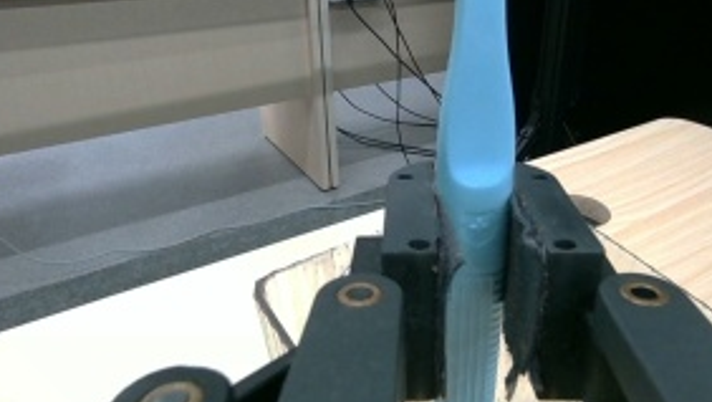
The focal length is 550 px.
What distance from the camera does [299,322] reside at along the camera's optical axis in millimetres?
171

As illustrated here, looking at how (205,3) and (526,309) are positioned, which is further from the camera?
(205,3)

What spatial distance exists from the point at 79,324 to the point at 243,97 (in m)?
1.260

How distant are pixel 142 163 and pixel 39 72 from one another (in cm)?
75.7

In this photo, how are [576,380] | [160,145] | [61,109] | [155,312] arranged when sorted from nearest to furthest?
[576,380] → [155,312] → [61,109] → [160,145]

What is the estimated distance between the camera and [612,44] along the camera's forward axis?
1210 millimetres

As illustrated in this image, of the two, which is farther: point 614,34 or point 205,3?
point 205,3

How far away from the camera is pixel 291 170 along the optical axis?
193.6 centimetres

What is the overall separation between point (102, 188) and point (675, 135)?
1.784 metres

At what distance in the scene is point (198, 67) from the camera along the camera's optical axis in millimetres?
1440

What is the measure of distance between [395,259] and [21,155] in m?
2.397

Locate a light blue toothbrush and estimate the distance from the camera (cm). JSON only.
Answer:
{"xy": [475, 104], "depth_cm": 8.6}

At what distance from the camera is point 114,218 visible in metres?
1.717

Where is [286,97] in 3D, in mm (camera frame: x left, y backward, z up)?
(194, -1594, 298)

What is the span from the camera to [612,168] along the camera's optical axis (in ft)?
1.508

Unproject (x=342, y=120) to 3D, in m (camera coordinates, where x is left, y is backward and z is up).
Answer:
(0.045, -1.988, 0.293)

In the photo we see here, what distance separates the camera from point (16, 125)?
1337mm

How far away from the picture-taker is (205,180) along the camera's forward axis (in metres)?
1.903
